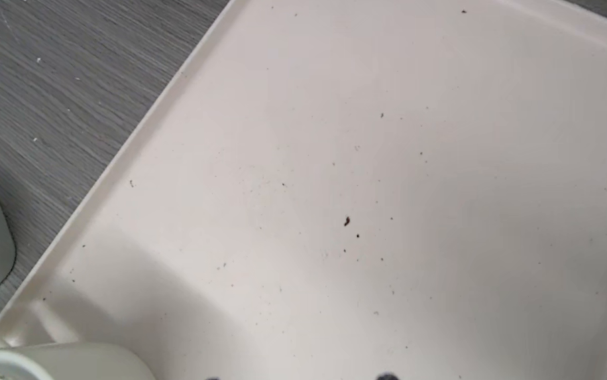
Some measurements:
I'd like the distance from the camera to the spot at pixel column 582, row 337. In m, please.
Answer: Roughly 0.222 m from the viewpoint.
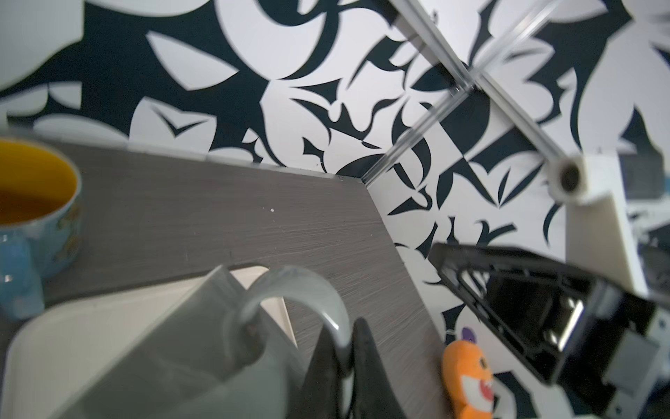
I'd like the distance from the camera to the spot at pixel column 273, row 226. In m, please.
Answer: Roughly 0.482 m from the viewpoint.
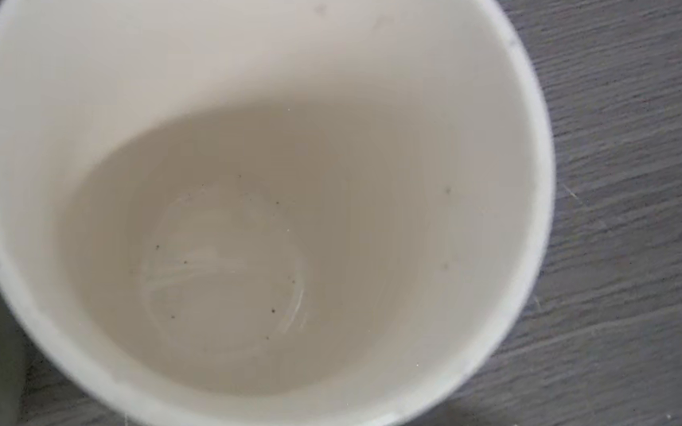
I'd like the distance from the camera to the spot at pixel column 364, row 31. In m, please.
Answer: Roughly 0.096 m from the viewpoint.
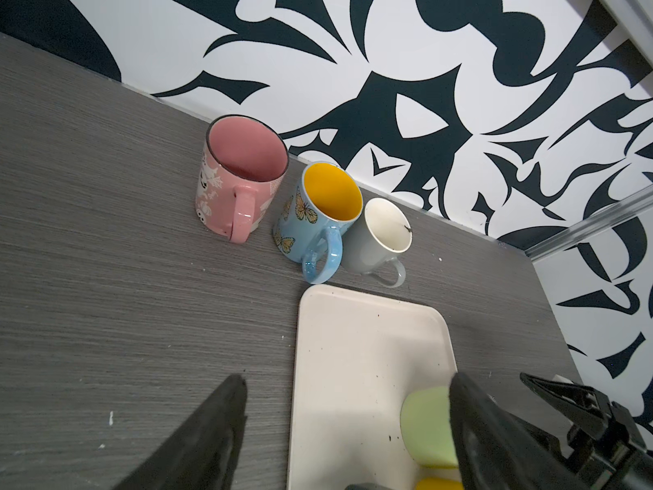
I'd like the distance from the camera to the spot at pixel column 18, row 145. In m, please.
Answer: Roughly 0.305 m from the viewpoint.
